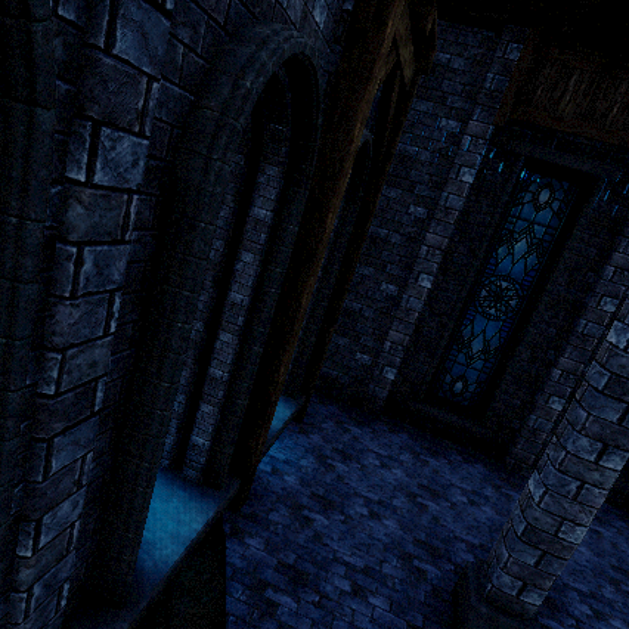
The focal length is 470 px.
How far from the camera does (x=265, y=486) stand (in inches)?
248

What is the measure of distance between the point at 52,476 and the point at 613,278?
8.92 meters

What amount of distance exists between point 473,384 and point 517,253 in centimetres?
267

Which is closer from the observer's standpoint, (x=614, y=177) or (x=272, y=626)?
(x=272, y=626)

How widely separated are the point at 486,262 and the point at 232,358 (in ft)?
21.0

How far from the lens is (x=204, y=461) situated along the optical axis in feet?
15.7

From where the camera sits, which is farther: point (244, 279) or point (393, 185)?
point (393, 185)

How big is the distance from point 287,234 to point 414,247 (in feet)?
17.3

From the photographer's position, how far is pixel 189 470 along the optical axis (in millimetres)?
4832

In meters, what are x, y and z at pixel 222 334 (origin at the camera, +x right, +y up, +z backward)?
(-0.89, -0.20, -4.48)

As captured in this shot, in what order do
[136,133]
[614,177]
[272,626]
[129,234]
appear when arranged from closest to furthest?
[136,133] < [129,234] < [272,626] < [614,177]

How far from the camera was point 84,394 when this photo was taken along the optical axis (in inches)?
92.1

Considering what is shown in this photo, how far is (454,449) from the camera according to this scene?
9.43m

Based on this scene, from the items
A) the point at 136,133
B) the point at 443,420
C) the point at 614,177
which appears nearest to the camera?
the point at 136,133

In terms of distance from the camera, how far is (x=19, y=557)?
2.30 meters

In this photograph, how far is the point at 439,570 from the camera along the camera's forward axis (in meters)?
5.80

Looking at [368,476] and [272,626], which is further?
[368,476]

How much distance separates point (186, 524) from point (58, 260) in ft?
10.7

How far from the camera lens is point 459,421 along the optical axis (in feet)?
31.0

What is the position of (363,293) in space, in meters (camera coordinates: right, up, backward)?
(0.95, 0.39, -9.46)

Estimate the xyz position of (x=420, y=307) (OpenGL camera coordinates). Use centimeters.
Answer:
(199, 9, -919)

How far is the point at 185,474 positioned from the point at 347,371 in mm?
5378

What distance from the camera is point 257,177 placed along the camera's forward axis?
4.17 metres
